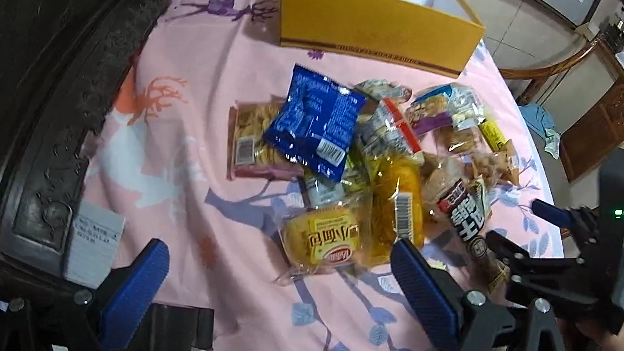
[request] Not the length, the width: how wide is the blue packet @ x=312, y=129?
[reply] 8.3 cm
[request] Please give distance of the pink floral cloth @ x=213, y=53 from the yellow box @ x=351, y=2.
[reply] 23.1 cm
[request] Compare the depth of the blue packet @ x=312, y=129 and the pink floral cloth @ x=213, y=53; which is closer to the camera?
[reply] the blue packet
